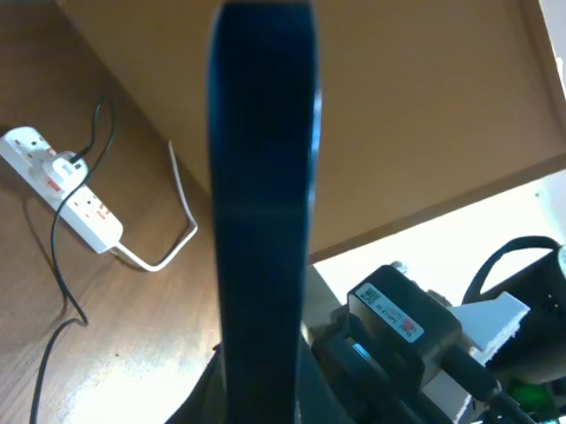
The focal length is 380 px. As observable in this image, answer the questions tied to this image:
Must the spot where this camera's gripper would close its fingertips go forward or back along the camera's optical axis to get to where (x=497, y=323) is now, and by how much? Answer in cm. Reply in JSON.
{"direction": "forward", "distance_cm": 5.7}

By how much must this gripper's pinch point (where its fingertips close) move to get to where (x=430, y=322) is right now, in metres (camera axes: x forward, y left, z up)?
(0.054, -0.060, -0.009)

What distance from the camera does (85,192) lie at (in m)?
0.569

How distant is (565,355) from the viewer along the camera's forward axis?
0.188m

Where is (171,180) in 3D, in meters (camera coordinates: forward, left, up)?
(0.858, 0.251, 0.070)

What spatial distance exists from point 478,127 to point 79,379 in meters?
0.839

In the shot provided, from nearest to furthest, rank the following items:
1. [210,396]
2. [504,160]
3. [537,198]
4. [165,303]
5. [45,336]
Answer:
[210,396] → [45,336] → [165,303] → [504,160] → [537,198]

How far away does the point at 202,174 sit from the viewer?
950 mm

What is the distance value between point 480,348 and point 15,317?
47.4 cm

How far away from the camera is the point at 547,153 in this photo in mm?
823

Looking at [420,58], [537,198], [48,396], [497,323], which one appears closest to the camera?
[497,323]

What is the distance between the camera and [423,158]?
85.1 centimetres

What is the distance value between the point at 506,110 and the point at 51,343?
891 millimetres

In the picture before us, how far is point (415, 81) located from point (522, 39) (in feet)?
0.675

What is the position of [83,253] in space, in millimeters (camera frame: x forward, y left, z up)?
(546, 289, -61)

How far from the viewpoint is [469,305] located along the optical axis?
0.157 metres

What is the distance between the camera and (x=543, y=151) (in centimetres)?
82.1

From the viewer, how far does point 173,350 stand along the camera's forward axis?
61.7cm

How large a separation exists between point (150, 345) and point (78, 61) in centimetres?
57.1

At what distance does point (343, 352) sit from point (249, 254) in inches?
6.46

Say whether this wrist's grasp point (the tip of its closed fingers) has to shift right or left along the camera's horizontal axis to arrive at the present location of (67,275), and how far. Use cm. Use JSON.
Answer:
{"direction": "left", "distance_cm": 28.8}

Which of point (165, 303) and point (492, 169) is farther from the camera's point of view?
point (492, 169)

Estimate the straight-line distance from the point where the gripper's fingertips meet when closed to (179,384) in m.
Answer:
0.575

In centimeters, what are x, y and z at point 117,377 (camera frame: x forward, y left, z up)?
(50.2, 22.1, -22.1)

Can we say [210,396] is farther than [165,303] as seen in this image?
No

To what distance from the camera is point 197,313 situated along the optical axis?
28.12 inches
